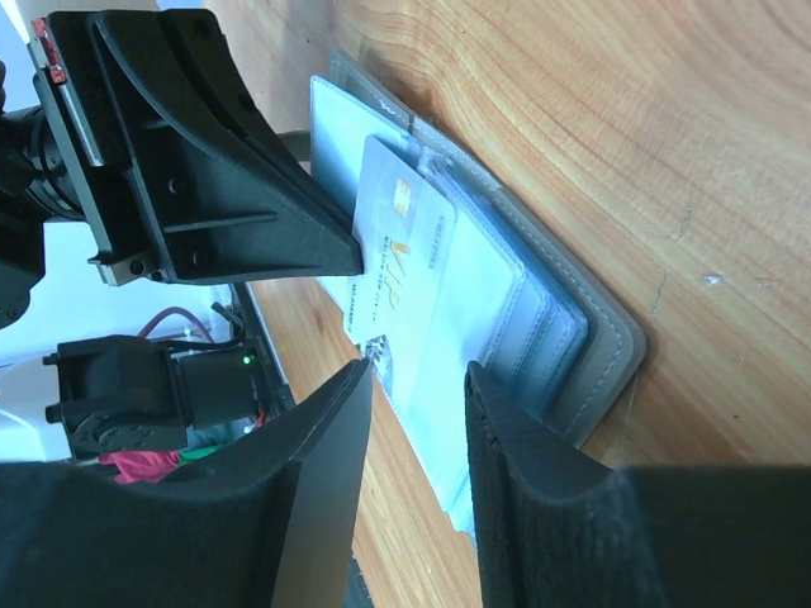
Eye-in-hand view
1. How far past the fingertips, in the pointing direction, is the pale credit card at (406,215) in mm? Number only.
49
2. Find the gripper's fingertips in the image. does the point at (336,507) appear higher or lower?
lower
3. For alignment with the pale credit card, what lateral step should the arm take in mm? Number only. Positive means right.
-3
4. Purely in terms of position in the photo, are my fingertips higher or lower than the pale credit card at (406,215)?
lower
